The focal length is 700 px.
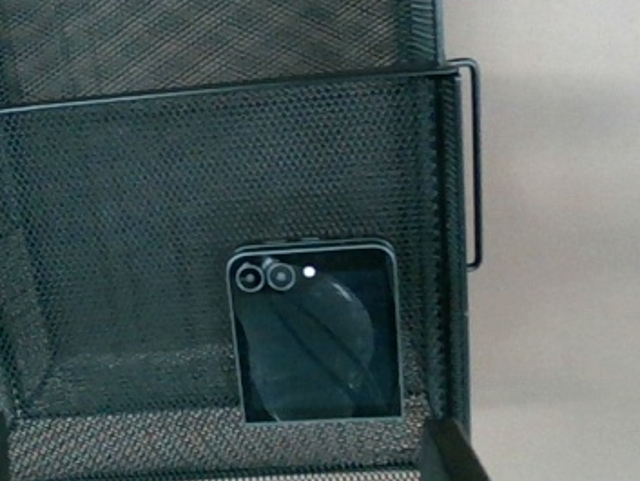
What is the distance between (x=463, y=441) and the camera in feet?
0.464

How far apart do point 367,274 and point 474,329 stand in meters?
0.193

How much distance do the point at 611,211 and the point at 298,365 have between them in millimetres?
241

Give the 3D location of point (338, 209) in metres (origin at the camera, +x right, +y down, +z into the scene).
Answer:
(0.010, -0.019, 0.432)

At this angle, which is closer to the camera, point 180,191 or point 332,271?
point 332,271

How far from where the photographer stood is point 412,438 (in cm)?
36.9

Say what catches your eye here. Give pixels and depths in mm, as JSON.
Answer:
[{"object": "flip phone", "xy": [314, 333], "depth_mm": 308}]

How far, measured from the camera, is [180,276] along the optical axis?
17.49 inches

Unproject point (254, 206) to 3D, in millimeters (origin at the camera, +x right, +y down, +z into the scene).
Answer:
(-41, -22, 429)

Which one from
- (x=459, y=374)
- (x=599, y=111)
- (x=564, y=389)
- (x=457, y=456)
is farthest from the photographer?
(x=564, y=389)

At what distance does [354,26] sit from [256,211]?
0.410 ft

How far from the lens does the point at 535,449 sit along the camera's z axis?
0.503 meters

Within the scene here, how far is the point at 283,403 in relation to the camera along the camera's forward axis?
0.322 m

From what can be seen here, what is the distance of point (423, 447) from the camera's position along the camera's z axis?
0.149m

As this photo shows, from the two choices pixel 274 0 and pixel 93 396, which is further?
pixel 93 396

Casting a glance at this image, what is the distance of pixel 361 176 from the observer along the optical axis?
425 millimetres

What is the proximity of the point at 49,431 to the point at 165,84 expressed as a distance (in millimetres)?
209

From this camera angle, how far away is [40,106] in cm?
26.4
